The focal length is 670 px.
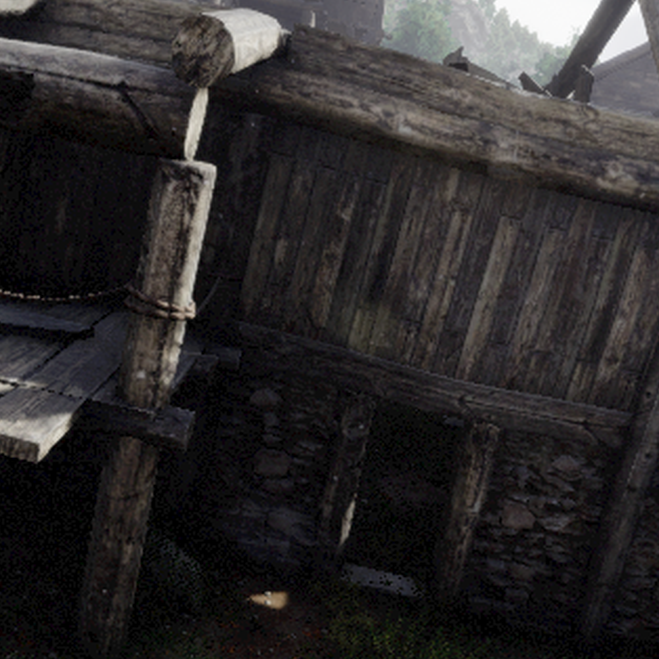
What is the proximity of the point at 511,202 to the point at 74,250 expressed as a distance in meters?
4.50

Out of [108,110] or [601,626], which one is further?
[601,626]

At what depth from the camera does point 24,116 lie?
4.73 metres

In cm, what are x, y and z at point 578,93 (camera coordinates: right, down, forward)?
(370, -343, 1057)

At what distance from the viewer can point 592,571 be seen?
24.3 feet

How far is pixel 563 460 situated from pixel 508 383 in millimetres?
1080

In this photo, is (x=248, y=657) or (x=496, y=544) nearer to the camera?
(x=248, y=657)

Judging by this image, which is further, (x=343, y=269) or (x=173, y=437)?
(x=343, y=269)

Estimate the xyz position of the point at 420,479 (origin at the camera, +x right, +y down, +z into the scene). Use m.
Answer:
(1.52, 2.55, 10.98)

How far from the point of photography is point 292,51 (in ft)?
22.1

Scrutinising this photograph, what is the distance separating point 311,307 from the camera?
7.12 m

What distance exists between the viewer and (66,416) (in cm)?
465

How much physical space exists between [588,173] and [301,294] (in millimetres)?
3067

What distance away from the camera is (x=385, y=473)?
10857 mm

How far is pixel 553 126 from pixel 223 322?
3.80 meters

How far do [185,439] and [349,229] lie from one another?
2955 mm

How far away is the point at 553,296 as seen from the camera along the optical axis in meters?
7.08

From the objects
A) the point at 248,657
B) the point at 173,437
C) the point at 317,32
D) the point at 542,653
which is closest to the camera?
the point at 173,437

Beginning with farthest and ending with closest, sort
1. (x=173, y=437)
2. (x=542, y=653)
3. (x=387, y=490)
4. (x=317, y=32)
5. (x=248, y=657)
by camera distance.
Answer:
1. (x=387, y=490)
2. (x=542, y=653)
3. (x=317, y=32)
4. (x=248, y=657)
5. (x=173, y=437)

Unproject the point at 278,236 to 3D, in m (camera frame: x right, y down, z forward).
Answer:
(-0.53, -0.90, 7.02)

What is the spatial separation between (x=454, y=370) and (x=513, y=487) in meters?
1.52

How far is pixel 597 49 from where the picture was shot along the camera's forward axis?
12403 mm

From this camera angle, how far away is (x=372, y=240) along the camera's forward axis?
7.05m
